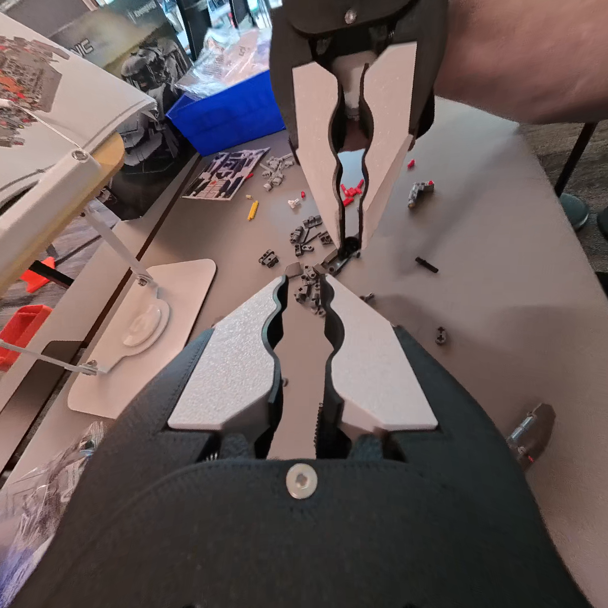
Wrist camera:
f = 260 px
Of pixel 468,152 and pixel 562,510, the one farther from the camera is pixel 468,152.
Looking at pixel 369,560 and pixel 491,124, the camera sits closer to pixel 369,560.
Pixel 78,106 is at a depth of 27.1 cm.
